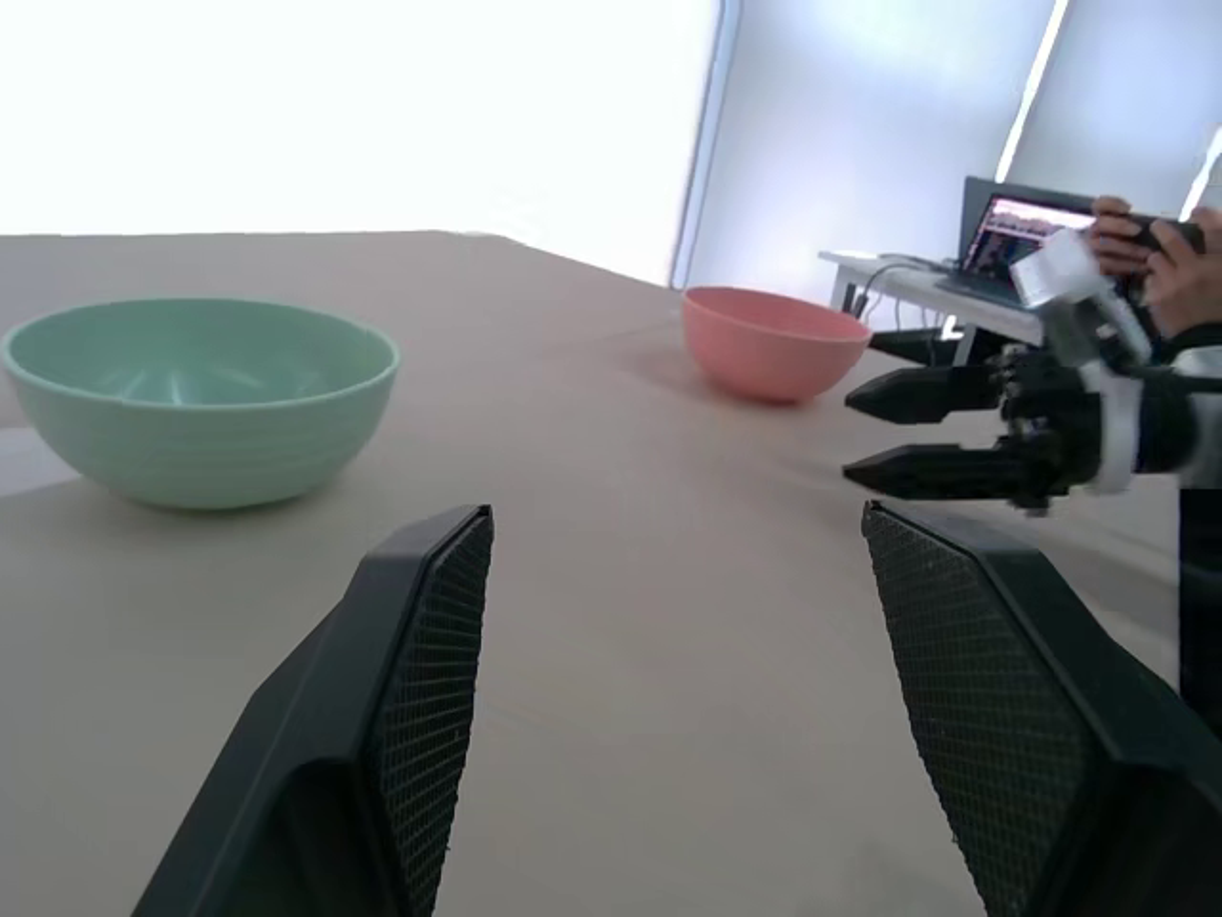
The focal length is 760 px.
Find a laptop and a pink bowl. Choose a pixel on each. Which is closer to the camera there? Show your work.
Laptop: pixel (1024, 224), depth ≈ 131.1 cm
Pink bowl: pixel (774, 342), depth ≈ 46.9 cm
Compare the depths: 46.9 < 131.1
Answer: pink bowl
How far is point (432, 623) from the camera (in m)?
0.075
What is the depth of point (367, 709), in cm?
6.2
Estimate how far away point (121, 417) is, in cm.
23.5
